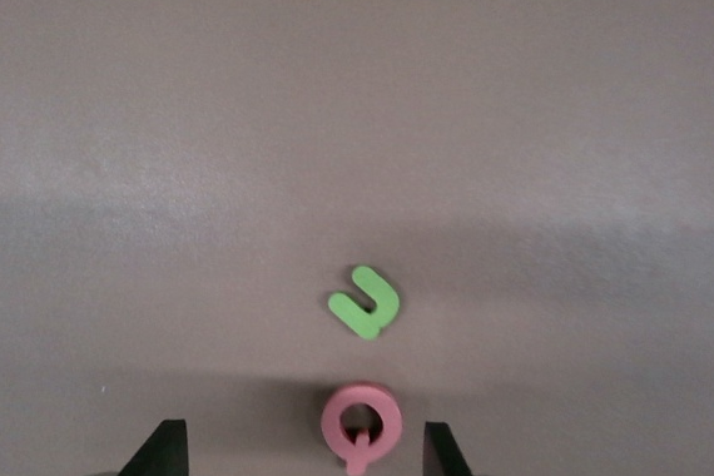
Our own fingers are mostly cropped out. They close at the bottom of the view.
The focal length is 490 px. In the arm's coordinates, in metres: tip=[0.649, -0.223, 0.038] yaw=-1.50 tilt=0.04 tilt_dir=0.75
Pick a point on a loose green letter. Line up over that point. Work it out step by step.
Loose green letter: at (386, 303)
Where the gripper would land: (313, 412)
Error right in the picture ≈ 0.031 m
Error up in the picture ≈ 0.048 m
Picture right, in the arm's axes = (cos(yaw), sin(yaw)) = (cos(-1.50), sin(-1.50)) = (0.071, -0.997)
Picture up, in the arm's axes = (-sin(yaw), cos(yaw)) = (0.997, 0.071)
Move = error right × picture right + error up × picture up = 0.031 × (0.071, -0.997) + 0.048 × (0.997, 0.071) = (0.050, -0.027) m
Goal = tip + move = (0.649, -0.223) + (0.050, -0.027) = (0.699, -0.250) m
Length of the move = √(0.050² + (-0.027)²) = 0.057 m
Lined up before the move (within 0.02 m)? 0.057 ≥ 0.02, so no
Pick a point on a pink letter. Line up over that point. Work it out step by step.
Pink letter: at (361, 425)
Where the gripper would land: (313, 412)
Error right in the picture ≈ 0.021 m
Error up in the picture ≈ -0.005 m
Picture right, in the arm's axes = (cos(yaw), sin(yaw)) = (cos(-1.50), sin(-1.50)) = (0.071, -0.997)
Picture up, in the arm's axes = (-sin(yaw), cos(yaw)) = (0.997, 0.071)
Move = error right × picture right + error up × picture up = 0.021 × (0.071, -0.997) + (-0.005) × (0.997, 0.071) = (-0.003, -0.021) m
Goal = tip + move = (0.649, -0.223) + (-0.003, -0.021) = (0.646, -0.244) m
Length of the move = √((-0.003)² + (-0.021)²) = 0.021 m
Lined up before the move (within 0.02 m)? 0.021 ≥ 0.02, so no
